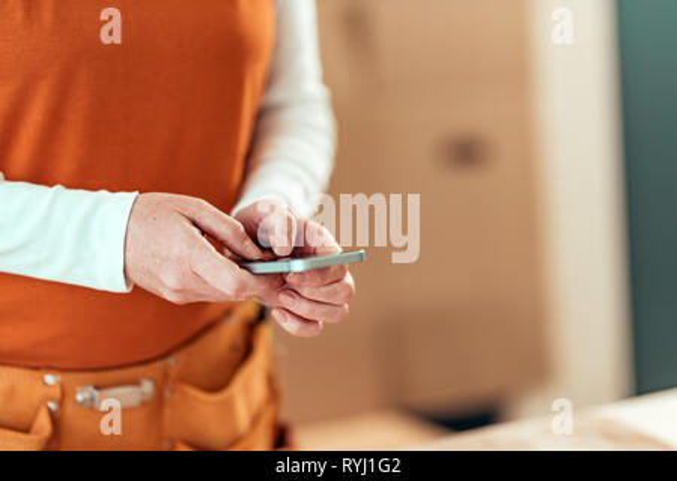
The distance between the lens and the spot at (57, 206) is 108.3 centimetres.
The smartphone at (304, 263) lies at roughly 106.0 centimetres from the camera.
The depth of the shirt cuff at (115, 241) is 107.5 centimetres.
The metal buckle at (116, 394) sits 123.8 centimetres from the camera.
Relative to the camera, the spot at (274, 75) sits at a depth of 141.5 centimetres.
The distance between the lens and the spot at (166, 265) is 106.9 centimetres.
